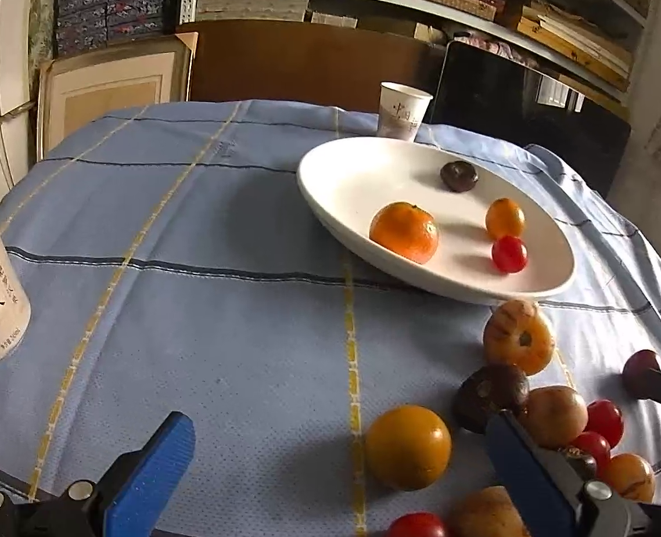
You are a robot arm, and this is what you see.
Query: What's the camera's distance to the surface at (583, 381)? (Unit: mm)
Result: 203 mm
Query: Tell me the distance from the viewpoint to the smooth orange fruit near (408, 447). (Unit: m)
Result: 0.126 m
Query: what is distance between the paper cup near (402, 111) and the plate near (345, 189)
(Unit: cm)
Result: 20.2 cm
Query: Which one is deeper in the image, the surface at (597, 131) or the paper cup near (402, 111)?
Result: The surface at (597, 131)
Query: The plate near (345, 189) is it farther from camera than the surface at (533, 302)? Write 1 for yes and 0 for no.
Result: 1
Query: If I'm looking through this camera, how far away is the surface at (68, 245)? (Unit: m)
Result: 0.231 m
